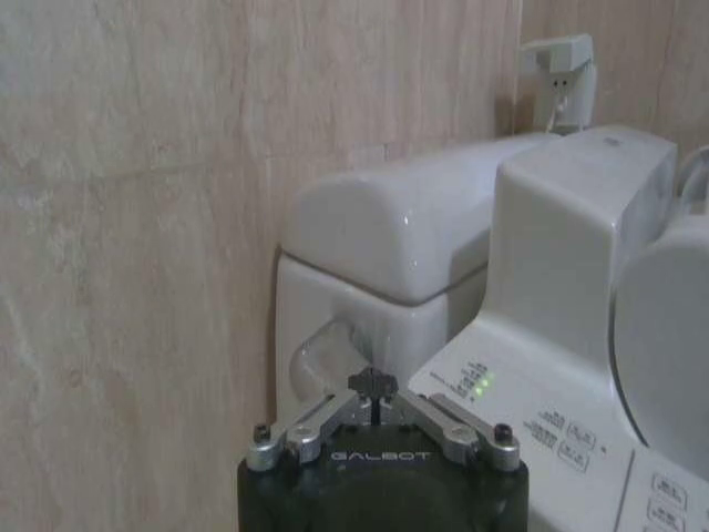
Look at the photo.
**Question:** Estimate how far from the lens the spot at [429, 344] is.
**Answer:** approx. 25.3cm

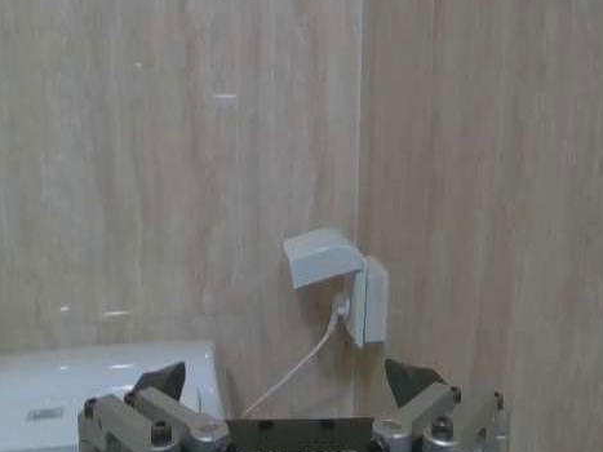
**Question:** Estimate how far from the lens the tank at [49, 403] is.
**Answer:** approx. 50.6cm

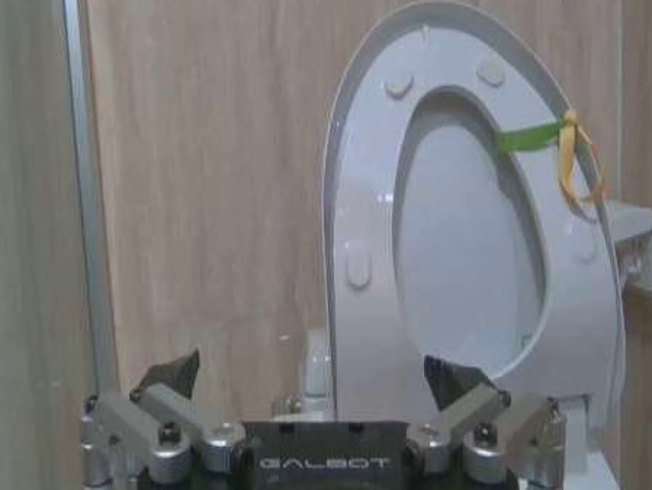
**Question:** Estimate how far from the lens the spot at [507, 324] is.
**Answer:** approx. 69.7cm

